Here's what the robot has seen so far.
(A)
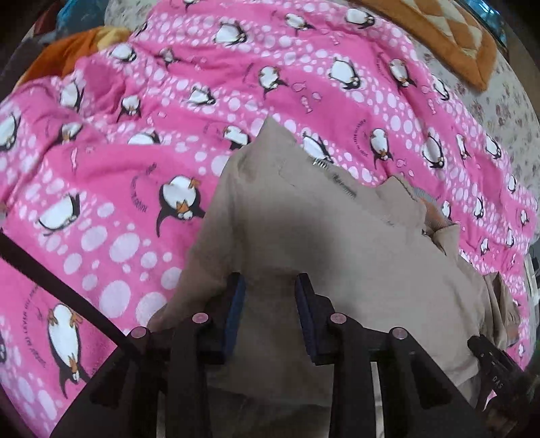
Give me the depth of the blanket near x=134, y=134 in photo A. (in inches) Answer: I'd say 7.2 inches.
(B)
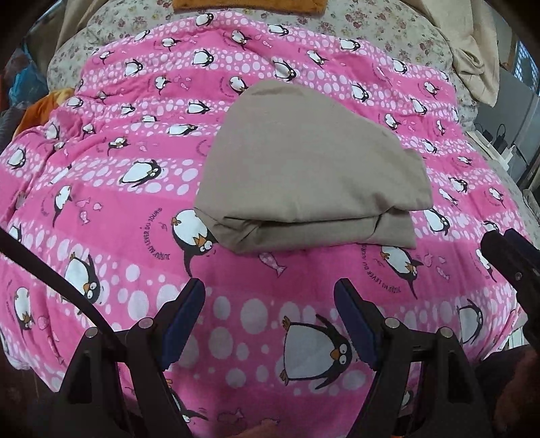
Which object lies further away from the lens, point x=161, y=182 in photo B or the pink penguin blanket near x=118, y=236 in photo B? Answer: Looks like point x=161, y=182 in photo B.
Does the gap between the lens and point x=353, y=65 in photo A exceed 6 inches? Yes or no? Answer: Yes.
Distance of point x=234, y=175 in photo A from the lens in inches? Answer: Roughly 5.3 inches.
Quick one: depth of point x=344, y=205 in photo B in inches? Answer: Somewhere near 5.6 inches.
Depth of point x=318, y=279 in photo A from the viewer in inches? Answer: 4.8 inches, roughly.
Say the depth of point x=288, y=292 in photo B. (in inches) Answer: 5.5 inches from the camera.
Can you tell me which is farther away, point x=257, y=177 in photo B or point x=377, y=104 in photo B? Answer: My answer is point x=377, y=104 in photo B.
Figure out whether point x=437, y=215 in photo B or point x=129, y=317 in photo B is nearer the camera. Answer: It looks like point x=129, y=317 in photo B is nearer.
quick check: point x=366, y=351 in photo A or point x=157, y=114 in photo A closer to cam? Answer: Point x=366, y=351 in photo A, it seems.
